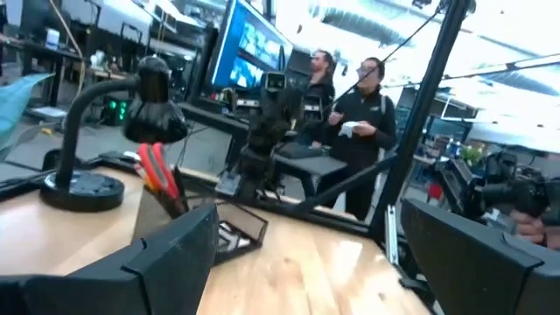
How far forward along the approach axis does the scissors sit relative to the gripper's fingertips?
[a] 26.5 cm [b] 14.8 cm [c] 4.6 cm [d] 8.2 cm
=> a
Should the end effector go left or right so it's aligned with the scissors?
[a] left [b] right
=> a
